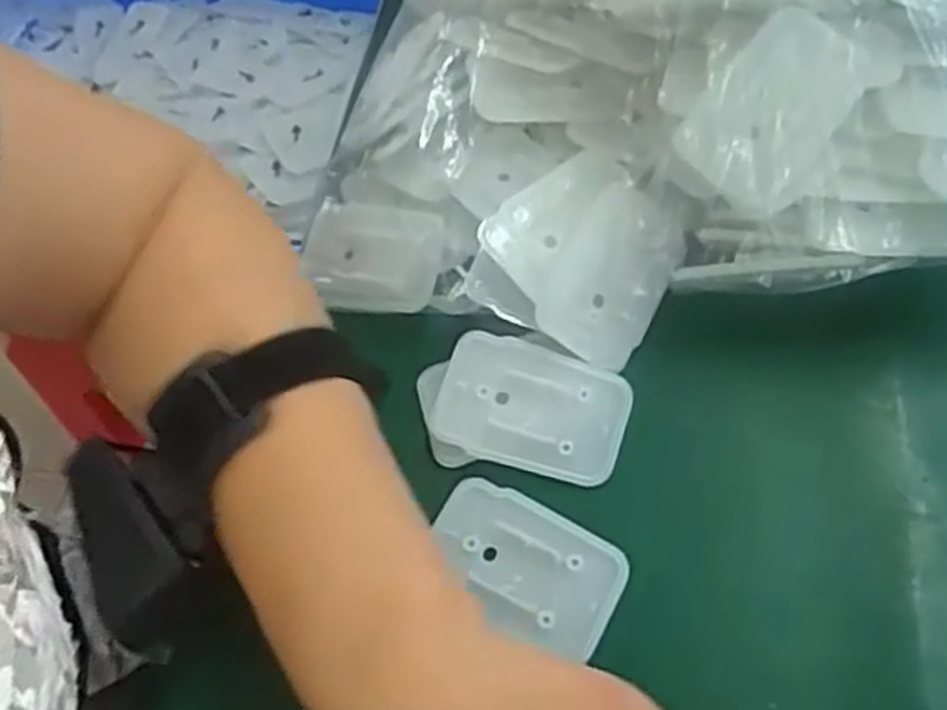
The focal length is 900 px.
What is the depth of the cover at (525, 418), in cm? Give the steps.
Edge pixels: (416, 387), (629, 419)
Real span ≈ 8.0 cm
Span in pixels = √((629 − 416)² + (419 − 387)²) = 215 px
Distance = focal length × real span / span in pixels = 900 × 8.0 / 215 = 33.5 cm
